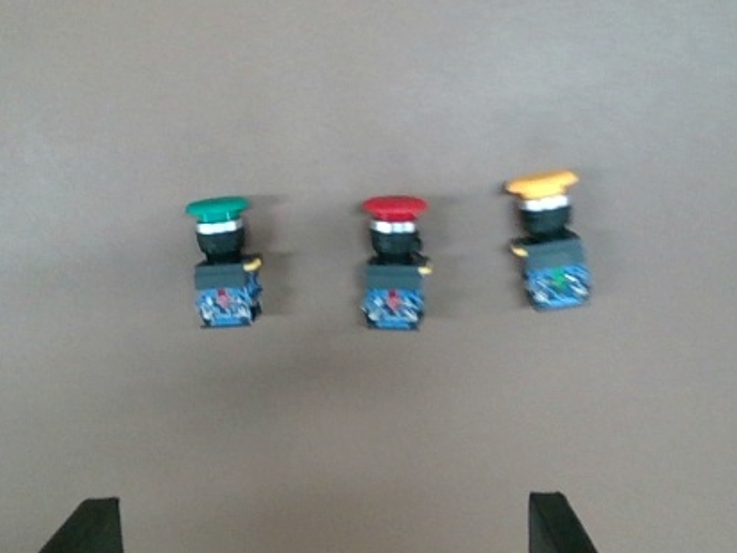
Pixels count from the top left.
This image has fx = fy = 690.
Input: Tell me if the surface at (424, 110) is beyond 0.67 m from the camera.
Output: no
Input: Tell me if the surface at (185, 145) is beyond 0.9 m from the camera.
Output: no
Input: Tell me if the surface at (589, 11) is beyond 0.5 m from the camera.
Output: no
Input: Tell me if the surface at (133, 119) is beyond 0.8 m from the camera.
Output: no
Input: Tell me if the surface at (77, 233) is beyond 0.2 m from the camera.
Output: yes
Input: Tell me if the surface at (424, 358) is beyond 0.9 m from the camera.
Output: no
